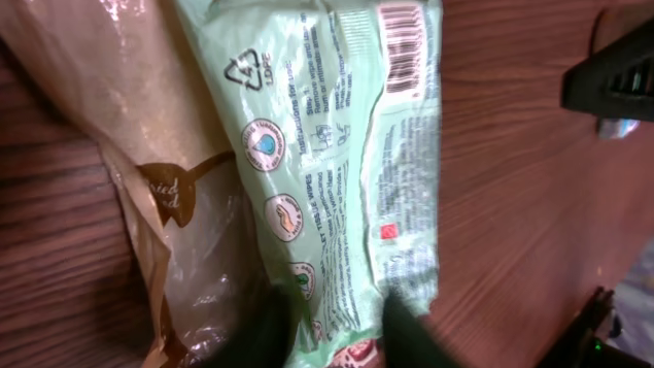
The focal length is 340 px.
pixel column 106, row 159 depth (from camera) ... 102 millimetres
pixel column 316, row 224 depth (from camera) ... 87 millimetres
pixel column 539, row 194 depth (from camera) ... 316 millimetres
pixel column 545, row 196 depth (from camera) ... 328 millimetres
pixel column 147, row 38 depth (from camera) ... 83 millimetres
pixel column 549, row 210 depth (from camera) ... 341 millimetres
